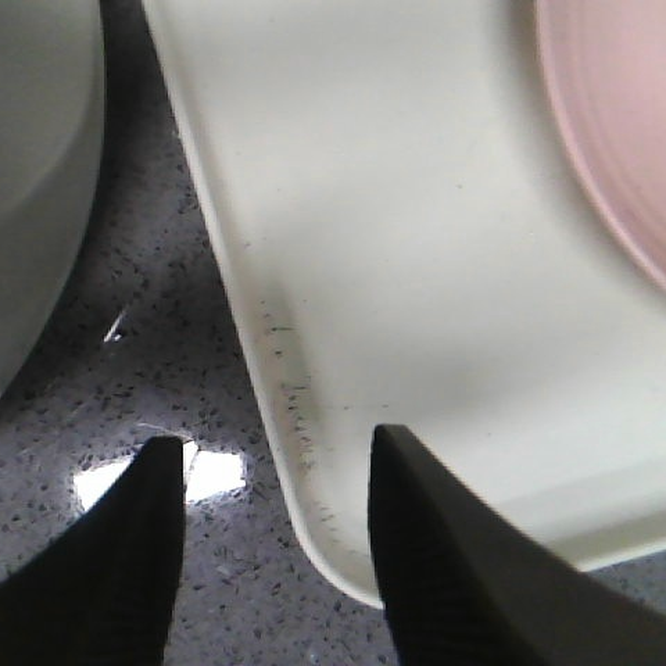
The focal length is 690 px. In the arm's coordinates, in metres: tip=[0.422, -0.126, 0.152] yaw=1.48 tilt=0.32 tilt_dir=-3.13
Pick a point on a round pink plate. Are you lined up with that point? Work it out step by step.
Round pink plate: pixel (636, 70)
Going straight down, the gripper lands at: (275, 398)
Offset right in the picture: about 0.099 m
Offset up in the picture: about 0.093 m
Picture right, in the arm's axes = (cos(yaw), sin(yaw)) = (cos(1.48), sin(1.48)) = (0.091, 0.996)
Picture up, in the arm's axes = (-sin(yaw), cos(yaw)) = (-0.996, 0.091)
Move = offset right * picture right + offset up * picture up = 0.099 * (0.091, 0.996) + 0.093 * (-0.996, 0.091) = (-0.084, 0.107) m
Target = tip + move = (0.422, -0.126) + (-0.084, 0.107) = (0.338, -0.019) m
Length of the move = sqrt((-0.084)^2 + 0.107^2) = 0.136 m
Lined up (within 0.02 m)? 0.136 >= 0.02, so no
